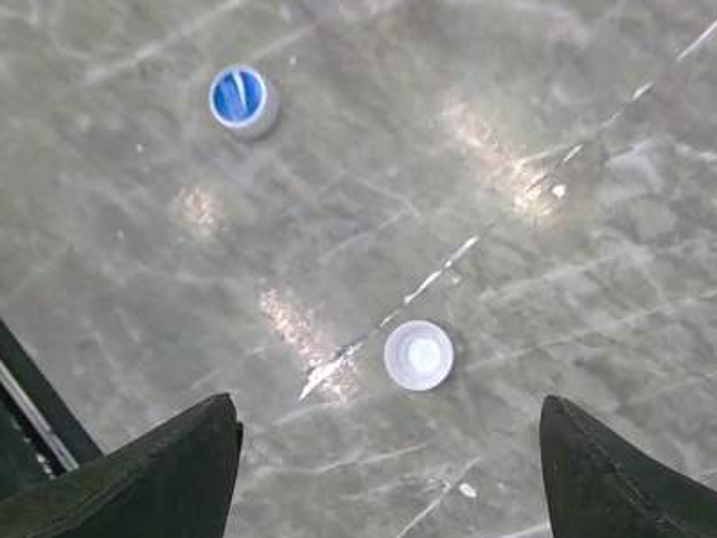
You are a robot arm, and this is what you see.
**Question:** Looking through the camera, which side of the blue cap at (x=241, y=99) does the white cap at (x=419, y=355) not sit on, right or left?
**Answer:** left

**Question:** Sweeping your eyes across from the right edge, would the blue cap at (x=241, y=99) be seen before or after the midpoint?
**Answer:** after

